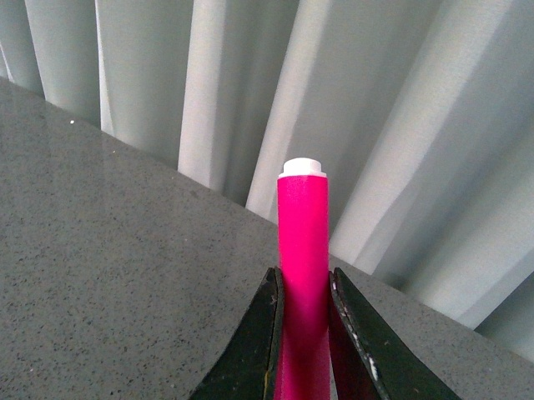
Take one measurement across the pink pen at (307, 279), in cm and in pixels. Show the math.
Physical span ≈ 1.2 cm
Endpoints: (283, 279), (328, 279)
Span in the image = 328 - 283 = 45 px
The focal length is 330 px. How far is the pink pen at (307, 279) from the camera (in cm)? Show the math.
Depth = focal length · physical span / span in the image = 330 · 1.2 / 45 = 8.8 cm
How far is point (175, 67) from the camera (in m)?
0.44
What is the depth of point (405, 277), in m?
0.43
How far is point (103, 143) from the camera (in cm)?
50.1
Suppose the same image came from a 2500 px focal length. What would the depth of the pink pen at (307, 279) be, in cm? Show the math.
Depth = focal length · physical span / span in the image = 2500 · 1.2 / 45 = 66.7 cm
